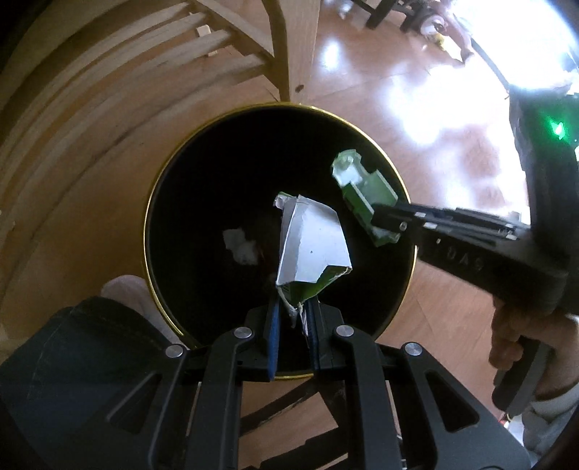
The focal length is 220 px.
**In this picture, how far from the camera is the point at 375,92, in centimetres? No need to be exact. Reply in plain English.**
The distance between the lens and the point at 375,92 is 65 cm.

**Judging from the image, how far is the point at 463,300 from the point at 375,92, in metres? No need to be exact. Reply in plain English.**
The point at 463,300 and the point at 375,92 sit about 0.84 m from each other.

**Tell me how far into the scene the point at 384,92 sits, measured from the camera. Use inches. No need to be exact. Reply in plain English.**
The distance from the camera to the point at 384,92 is 26 in.

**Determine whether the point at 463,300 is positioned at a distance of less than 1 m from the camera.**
Yes

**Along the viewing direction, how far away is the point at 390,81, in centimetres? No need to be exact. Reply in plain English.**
Along the camera's viewing axis, the point at 390,81 is 68 cm out.

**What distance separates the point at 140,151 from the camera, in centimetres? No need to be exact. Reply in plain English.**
The camera sees the point at 140,151 at a depth of 52 cm.

